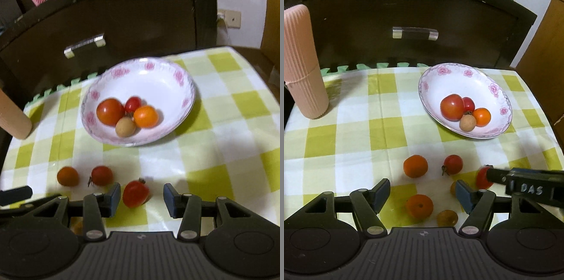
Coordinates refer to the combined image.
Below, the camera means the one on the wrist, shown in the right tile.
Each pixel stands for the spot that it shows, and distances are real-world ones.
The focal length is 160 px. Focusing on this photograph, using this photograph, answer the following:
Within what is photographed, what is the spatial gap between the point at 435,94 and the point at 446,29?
6.01 inches

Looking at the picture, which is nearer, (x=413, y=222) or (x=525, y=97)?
(x=413, y=222)

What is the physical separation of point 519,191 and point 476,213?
0.077 m

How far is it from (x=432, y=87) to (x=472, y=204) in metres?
0.241

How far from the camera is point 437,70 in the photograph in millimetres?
302

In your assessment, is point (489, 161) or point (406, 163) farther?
point (489, 161)

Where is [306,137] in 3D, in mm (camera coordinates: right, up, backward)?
(-193, 5, -214)

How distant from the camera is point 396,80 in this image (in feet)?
1.007

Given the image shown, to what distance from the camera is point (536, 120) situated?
0.325 meters

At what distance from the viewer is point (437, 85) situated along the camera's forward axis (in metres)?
0.301

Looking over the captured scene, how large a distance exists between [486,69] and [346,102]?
346mm

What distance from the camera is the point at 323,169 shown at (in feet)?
0.648

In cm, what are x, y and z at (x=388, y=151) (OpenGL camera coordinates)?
(-5.3, -1.6, -23.3)

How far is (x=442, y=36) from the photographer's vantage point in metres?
0.292

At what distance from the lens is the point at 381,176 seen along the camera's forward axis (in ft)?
0.697

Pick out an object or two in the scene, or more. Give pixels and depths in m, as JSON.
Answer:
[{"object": "brown fruit", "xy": [447, 218], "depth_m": 0.180}, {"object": "orange", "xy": [419, 205], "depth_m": 0.181}, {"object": "bench", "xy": [353, 137], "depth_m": 0.233}]

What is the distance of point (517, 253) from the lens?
0.131 ft
